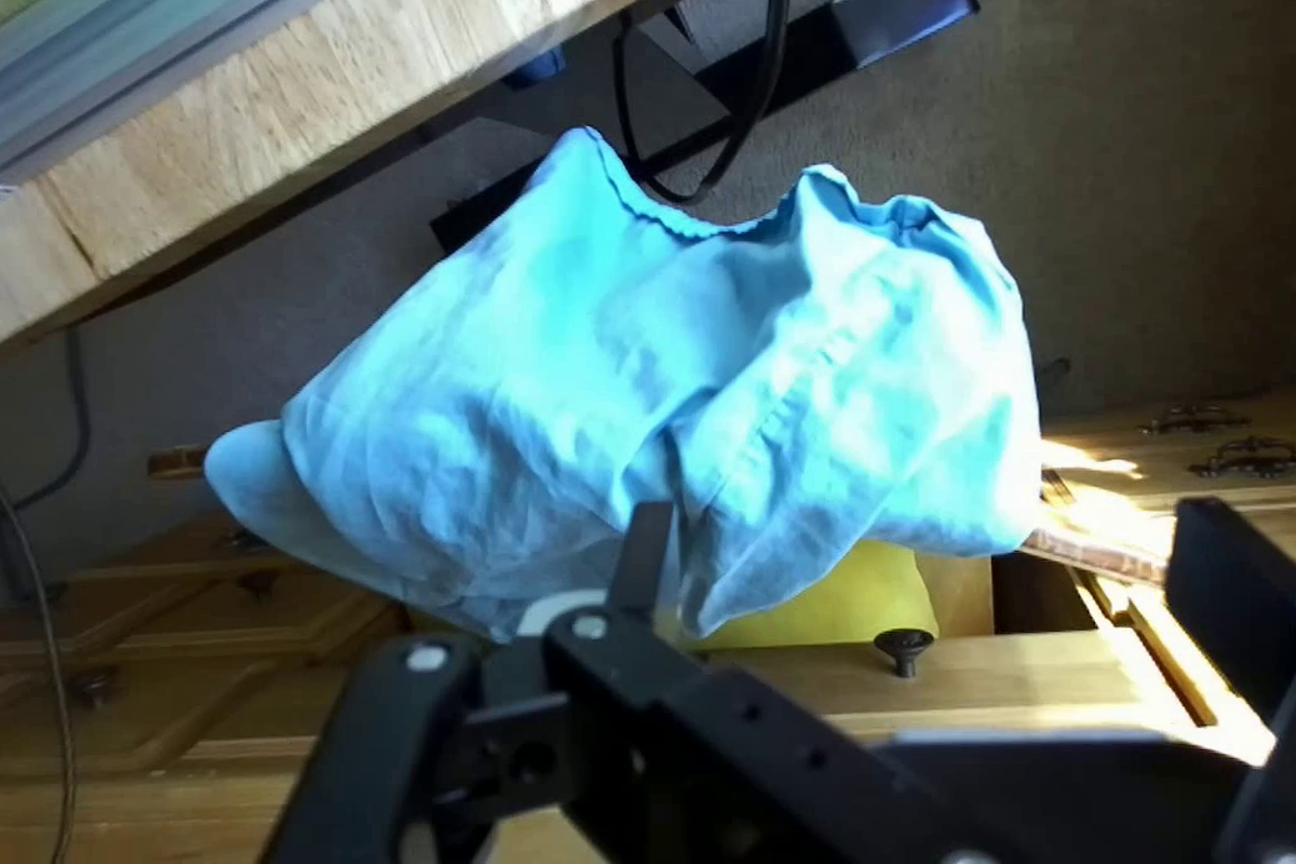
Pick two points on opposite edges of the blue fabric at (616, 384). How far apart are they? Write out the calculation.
Physical size ≈ 26.7 cm
Opposite edges: (310, 380), (1036, 390)
Size in pixels = √((1036 − 310)² + (390 − 380)²) = 726 px
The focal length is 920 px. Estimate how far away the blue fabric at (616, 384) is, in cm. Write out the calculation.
Depth = focal length × physical size ÷ size in pixels = 920 × 26.7 ÷ 726 = 33.8 cm
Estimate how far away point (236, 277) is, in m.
1.20
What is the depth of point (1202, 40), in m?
1.07
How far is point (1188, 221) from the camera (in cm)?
110.4
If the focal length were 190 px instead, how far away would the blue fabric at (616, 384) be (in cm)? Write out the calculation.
Depth = focal length × physical size ÷ size in pixels = 190 × 26.7 ÷ 726 = 7.0 cm
